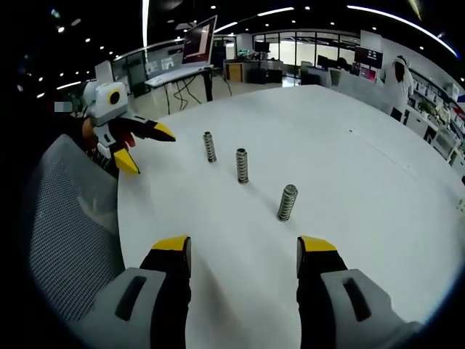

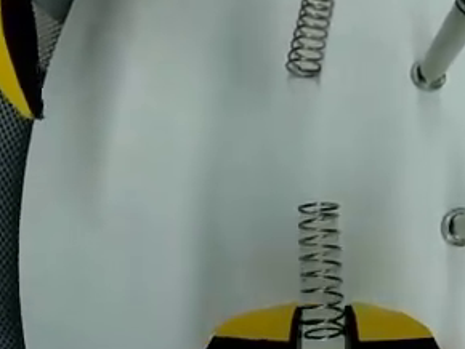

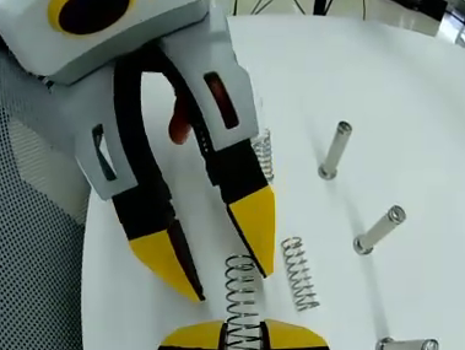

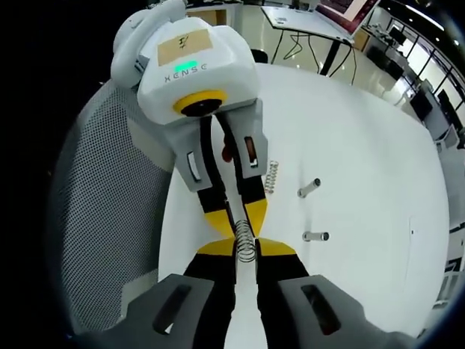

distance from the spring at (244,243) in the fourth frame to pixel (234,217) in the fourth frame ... 11 cm
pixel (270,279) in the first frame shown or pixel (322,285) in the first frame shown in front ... pixel (322,285) in the first frame shown
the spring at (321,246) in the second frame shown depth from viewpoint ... 13 cm
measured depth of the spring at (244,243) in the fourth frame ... 12 cm
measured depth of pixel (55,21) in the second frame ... 21 cm
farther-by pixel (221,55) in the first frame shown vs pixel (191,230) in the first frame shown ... 403 cm
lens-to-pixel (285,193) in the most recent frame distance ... 24 cm
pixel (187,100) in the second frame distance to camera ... 16 cm
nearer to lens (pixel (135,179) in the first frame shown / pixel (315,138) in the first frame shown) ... pixel (135,179) in the first frame shown
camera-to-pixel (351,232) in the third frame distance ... 19 cm
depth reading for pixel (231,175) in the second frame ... 15 cm
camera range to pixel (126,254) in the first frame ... 15 cm
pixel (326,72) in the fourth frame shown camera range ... 56 cm
